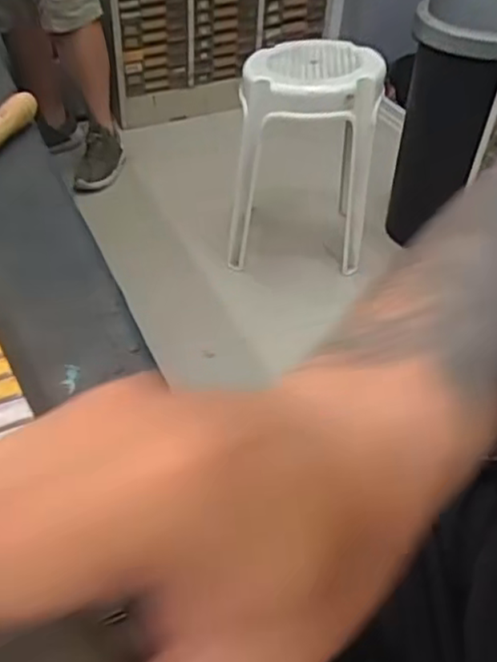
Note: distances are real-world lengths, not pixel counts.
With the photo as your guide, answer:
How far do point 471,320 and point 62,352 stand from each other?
18.6 centimetres

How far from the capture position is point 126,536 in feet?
0.31

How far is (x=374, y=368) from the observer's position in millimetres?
185

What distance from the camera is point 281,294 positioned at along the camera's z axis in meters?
1.76

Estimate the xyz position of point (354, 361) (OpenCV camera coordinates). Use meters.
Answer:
(0.031, 0.011, 0.190)

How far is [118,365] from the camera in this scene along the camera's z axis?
0.29 m

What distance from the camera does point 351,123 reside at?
61.37 inches

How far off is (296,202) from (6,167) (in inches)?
60.86

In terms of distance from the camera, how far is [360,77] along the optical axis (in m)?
1.53

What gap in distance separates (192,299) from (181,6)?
131.0 cm

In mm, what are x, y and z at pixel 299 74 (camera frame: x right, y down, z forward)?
(97, -555, 1577)

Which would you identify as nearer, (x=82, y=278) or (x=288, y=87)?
(x=82, y=278)

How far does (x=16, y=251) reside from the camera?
0.37 m

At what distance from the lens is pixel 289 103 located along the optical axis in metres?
1.55

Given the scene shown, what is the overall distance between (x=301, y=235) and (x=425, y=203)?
376 mm

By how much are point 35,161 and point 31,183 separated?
36mm

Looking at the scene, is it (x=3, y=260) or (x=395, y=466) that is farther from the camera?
(x=3, y=260)

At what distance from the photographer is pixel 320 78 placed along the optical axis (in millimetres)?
1575

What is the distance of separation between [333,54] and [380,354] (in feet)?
5.17

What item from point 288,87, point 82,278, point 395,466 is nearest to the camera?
point 395,466

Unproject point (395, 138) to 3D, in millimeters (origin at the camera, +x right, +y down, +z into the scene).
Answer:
(467, -603, 2330)

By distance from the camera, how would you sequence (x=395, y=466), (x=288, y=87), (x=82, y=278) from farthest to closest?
(x=288, y=87) > (x=82, y=278) > (x=395, y=466)
